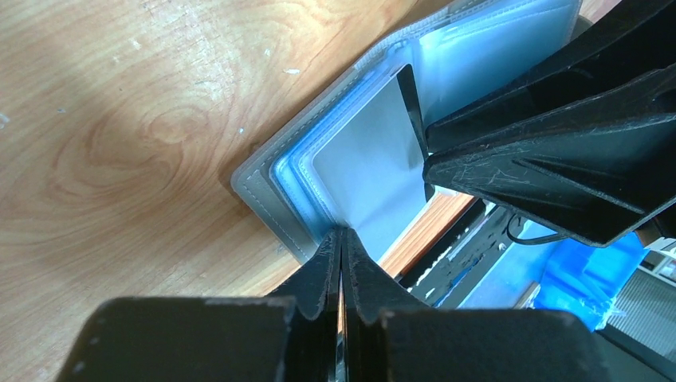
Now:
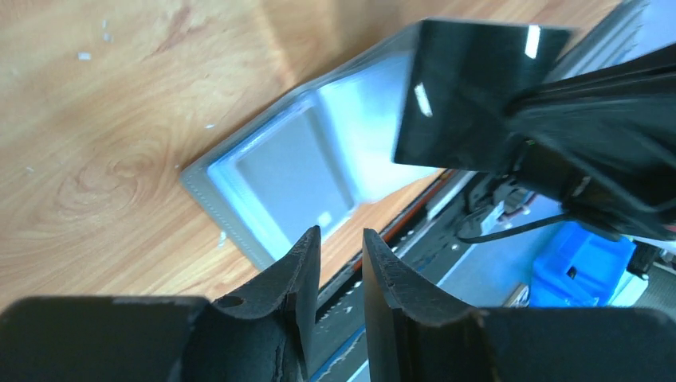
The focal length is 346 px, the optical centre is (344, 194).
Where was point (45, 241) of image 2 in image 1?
[26, 248]
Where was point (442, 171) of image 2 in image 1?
hidden
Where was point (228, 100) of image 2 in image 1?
[323, 33]
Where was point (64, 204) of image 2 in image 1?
[62, 185]
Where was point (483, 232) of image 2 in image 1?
[523, 231]
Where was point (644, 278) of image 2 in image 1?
hidden
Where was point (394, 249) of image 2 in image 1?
[448, 248]
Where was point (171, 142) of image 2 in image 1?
[239, 90]
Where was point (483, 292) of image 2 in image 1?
[505, 292]
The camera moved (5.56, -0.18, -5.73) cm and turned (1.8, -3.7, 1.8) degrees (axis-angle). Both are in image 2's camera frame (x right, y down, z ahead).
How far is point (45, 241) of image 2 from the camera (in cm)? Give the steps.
Match in image 1: (26, 248)
Lens distortion: small
Without the rotation = (26, 248) rotated by (-1.8, 3.7, -1.8) degrees = (65, 265)
Disparity in y = 265 - 241 = 24 px
Pixels from centre = 265 - 194 = 71 px
Depth = (focal length * move down - pixels from centre * move ahead) / disparity = (346 * (-0.18) - 71 * (-5.73)) / 24 = (-62.28 - (-406.83)) / 24 = 344.55 / 24 = 14.4 cm
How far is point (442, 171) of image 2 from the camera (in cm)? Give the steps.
Match in image 1: hidden, so can't triangulate
Estimated depth: about 31.8 cm
